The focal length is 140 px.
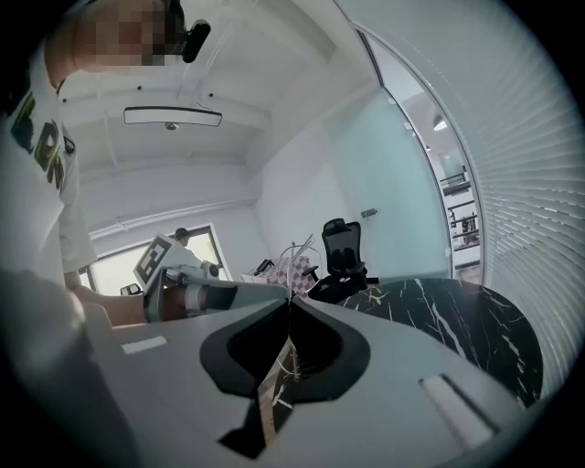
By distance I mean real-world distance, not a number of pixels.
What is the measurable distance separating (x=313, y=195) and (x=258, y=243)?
72.61 inches

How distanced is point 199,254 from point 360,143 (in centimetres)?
342.3

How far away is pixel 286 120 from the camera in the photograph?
79.69 inches

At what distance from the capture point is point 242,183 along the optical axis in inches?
116.74

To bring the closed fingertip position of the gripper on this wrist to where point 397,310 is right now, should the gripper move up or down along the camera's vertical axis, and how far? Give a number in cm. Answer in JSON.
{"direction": "down", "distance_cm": 26.4}

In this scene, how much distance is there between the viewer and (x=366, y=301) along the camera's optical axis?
21.93 inches

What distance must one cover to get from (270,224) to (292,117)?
2.091 metres

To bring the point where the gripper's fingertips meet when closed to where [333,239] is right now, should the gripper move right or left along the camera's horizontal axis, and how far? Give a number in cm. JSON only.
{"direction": "right", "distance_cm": 50.5}

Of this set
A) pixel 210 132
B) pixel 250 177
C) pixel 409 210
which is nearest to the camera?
pixel 409 210

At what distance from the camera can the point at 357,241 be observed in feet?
4.663

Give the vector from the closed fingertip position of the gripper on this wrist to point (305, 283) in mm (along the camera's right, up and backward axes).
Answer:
(165, -615, -1513)

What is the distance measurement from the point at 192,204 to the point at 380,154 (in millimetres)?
2842

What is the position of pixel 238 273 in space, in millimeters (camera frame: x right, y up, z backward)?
(-1203, -965, -2809)

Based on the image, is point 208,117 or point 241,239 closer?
point 208,117

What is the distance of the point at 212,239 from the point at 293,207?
6.250 ft

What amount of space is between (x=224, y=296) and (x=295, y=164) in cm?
231.7

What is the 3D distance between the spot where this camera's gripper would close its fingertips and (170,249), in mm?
124

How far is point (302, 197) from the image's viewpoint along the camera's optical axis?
7.186 feet

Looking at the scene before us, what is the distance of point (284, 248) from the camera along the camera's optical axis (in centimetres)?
276.4

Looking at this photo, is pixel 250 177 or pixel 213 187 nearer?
pixel 213 187

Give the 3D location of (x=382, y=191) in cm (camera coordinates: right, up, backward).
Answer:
(103.5, 44.4, -138.8)

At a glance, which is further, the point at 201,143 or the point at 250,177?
the point at 250,177

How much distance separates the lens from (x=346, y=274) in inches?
57.88

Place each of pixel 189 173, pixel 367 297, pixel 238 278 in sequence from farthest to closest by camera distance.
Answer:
pixel 238 278
pixel 189 173
pixel 367 297

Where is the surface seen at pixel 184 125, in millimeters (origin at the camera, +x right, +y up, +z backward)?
(-1795, 1722, -1567)

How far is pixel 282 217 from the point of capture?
102.24 inches

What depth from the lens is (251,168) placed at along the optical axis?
9.667ft
